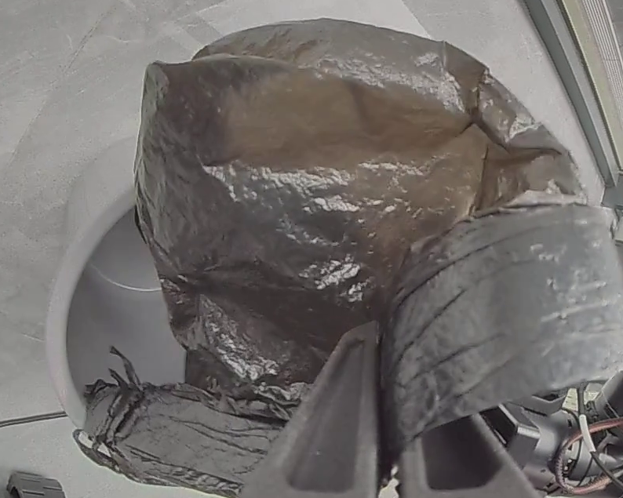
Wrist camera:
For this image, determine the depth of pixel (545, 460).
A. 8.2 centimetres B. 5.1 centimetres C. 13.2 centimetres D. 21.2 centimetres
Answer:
D
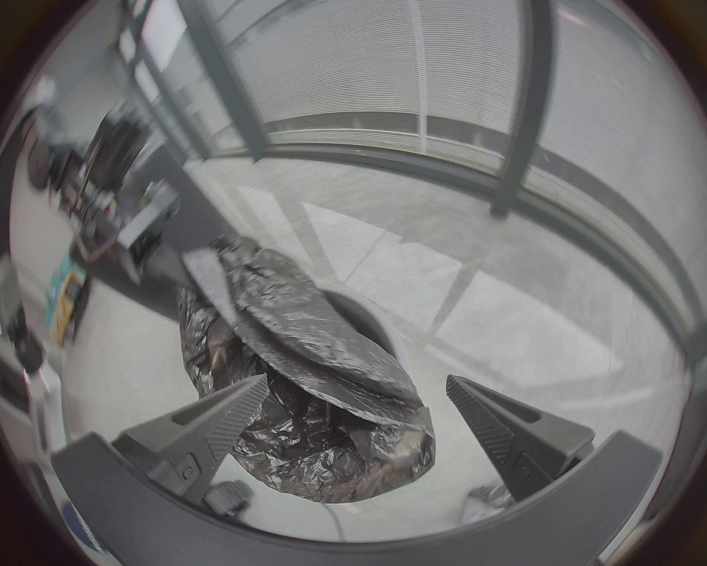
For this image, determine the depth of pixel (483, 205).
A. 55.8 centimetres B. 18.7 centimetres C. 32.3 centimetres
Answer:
A
